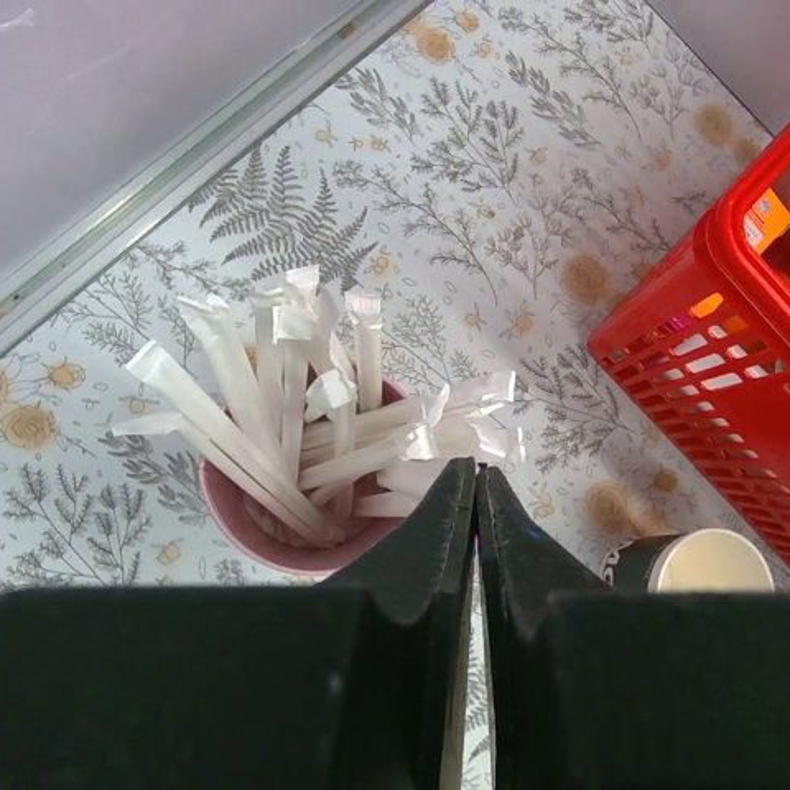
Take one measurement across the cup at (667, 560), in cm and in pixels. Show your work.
Physical size ≈ 11.5 cm
Edges: (603, 560), (764, 560)
Size in pixels = 764 − 603 = 161 px
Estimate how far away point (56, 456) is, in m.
0.411
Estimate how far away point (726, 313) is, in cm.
32.2
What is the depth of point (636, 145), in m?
0.555
